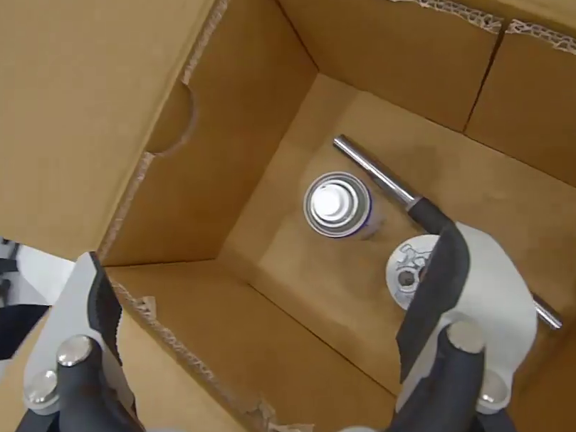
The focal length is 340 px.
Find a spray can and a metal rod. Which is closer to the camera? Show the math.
Spray can: at (337, 205), depth ≈ 21.5 cm
Metal rod: at (371, 169), depth ≈ 30.0 cm
Compare the depths: 21.5 < 30.0
Closer: spray can
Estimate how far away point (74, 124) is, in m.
0.20
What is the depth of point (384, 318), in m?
0.30
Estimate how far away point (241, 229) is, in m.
0.36
